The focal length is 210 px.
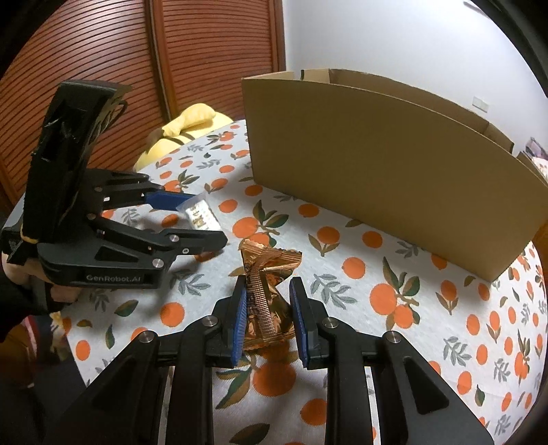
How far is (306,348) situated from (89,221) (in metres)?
0.14

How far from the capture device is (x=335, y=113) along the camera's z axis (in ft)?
0.44

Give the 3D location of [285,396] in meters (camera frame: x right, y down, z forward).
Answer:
(0.011, 0.103, 0.097)

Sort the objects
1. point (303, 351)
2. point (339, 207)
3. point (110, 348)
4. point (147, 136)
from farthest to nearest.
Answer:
1. point (147, 136)
2. point (339, 207)
3. point (110, 348)
4. point (303, 351)

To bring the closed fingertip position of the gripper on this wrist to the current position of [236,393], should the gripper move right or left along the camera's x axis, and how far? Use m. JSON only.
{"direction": "left", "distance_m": 0.021}

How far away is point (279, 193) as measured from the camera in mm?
231

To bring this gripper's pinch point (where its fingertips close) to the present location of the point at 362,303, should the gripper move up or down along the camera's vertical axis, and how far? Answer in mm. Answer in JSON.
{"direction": "down", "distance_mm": 20}

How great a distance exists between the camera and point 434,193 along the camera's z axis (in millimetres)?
124

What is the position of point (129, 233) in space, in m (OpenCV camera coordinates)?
(-0.087, 0.004, 0.112)

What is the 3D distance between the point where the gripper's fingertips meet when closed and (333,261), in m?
0.06

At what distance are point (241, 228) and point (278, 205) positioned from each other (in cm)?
4.7

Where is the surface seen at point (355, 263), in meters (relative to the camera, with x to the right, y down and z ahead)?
(0.072, 0.030, 0.162)

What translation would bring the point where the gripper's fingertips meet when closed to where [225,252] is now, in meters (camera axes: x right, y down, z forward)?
(-0.038, -0.014, 0.049)

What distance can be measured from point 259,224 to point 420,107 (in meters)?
0.17

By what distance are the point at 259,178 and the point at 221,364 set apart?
202 millimetres

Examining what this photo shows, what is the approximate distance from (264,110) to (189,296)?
6.64 inches

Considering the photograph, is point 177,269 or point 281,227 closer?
point 177,269

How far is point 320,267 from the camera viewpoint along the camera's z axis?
0.16 meters

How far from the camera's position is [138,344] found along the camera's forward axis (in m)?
0.06

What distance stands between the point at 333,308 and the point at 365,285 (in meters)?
0.03

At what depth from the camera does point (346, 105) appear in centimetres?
12.4

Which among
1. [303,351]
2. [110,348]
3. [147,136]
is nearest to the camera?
[303,351]

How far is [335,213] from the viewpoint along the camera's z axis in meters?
0.20

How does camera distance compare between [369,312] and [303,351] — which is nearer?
[303,351]

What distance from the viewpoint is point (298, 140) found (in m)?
0.17
